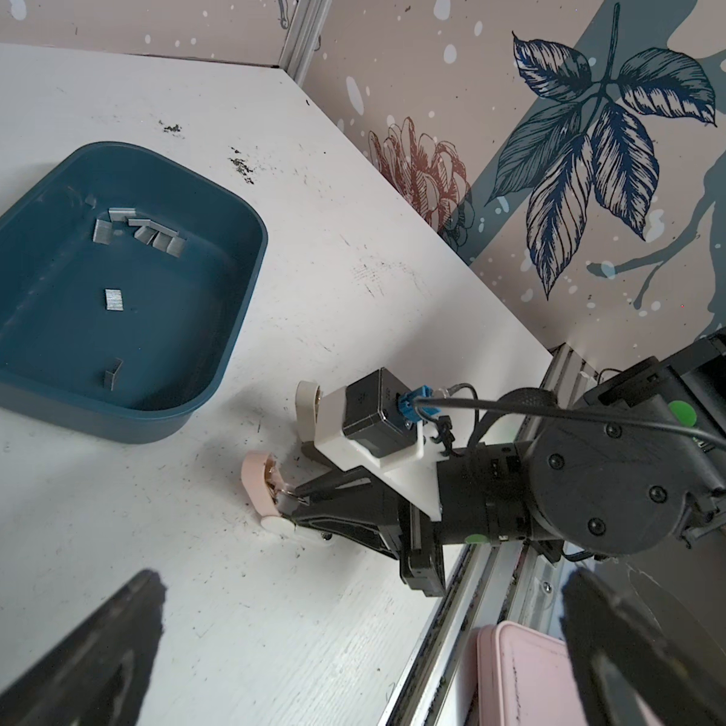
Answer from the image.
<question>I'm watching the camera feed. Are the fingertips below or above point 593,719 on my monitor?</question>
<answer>Above.</answer>
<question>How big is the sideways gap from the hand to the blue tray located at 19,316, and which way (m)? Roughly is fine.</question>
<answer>0.25 m to the left.</answer>
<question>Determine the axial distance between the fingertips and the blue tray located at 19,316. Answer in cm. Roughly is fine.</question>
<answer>Approximately 22 cm.</answer>
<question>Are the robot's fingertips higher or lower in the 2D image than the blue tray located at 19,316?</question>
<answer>Lower.</answer>
